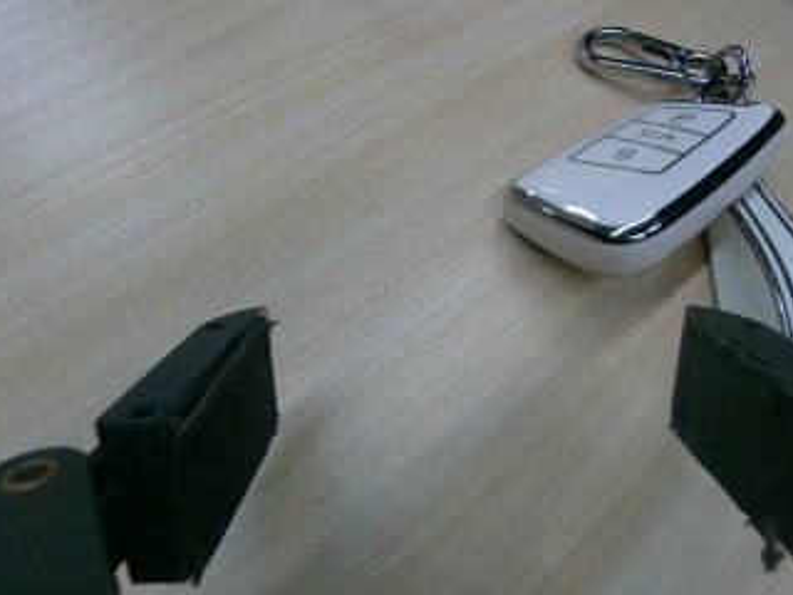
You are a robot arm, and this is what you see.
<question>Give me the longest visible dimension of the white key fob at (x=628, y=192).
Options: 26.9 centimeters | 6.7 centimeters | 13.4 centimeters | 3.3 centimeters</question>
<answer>6.7 centimeters</answer>
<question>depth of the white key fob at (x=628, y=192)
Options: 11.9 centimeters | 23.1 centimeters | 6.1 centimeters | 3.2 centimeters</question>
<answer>11.9 centimeters</answer>
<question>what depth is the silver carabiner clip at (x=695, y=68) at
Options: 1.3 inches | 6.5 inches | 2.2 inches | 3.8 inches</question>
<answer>6.5 inches</answer>
